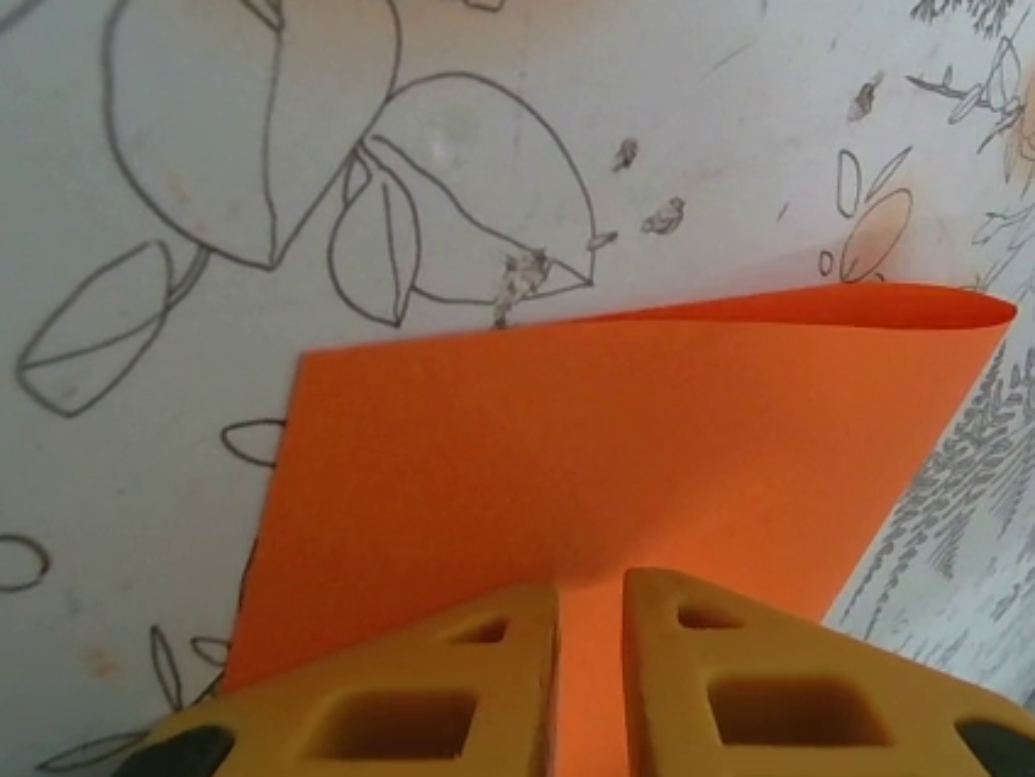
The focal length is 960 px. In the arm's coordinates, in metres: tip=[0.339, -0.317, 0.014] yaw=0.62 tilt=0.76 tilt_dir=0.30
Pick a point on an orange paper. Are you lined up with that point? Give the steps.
Orange paper: pixel (735, 443)
Spot straight below the gripper: (584, 614)
Gap right in the image ≈ 0.019 m
Gap up in the image ≈ 0.011 m
Image right, in the arm's axes = (cos(yaw), sin(yaw)) = (cos(0.62), sin(0.62)) = (0.814, 0.581)
Image up, in the arm's axes = (-sin(yaw), cos(yaw)) = (-0.581, 0.814)
Move = gap right · image right + gap up · image up = 0.019 · (0.814, 0.581) + 0.011 · (-0.581, 0.814) = (0.009, 0.020) m
Goal = tip + move = (0.339, -0.317) + (0.009, 0.020) = (0.348, -0.297) m
Distance to move = √(0.009² + 0.020²) = 0.022 m
Lined up (within 0.02 m)? 0.022 ≥ 0.02, so no
